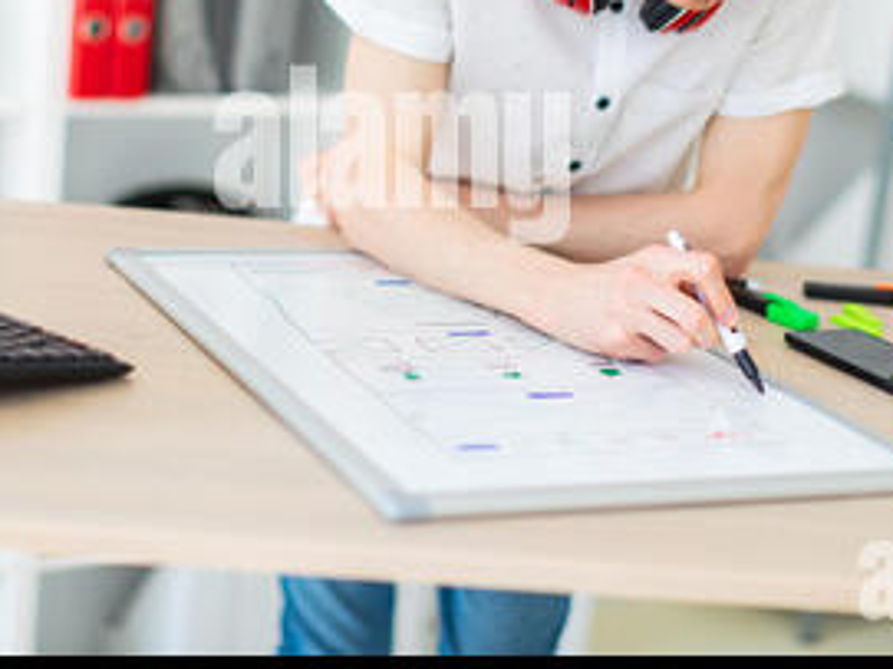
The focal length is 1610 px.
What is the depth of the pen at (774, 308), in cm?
134.8
